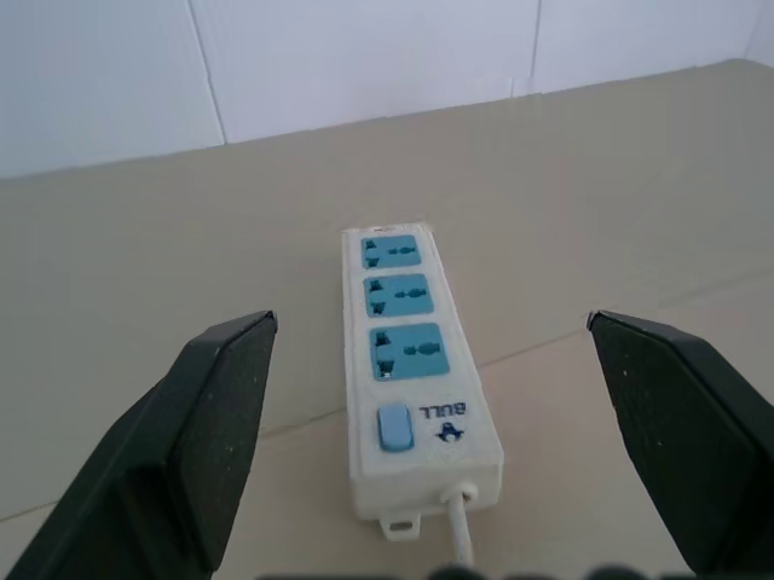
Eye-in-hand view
Input: Any idea how wide the power strip is? Roughly is fine. Spell it out.
Output: two inches
Input: What's the depth of the power strip in this frame? Roughly is fine. Spell it out.
Output: eight inches
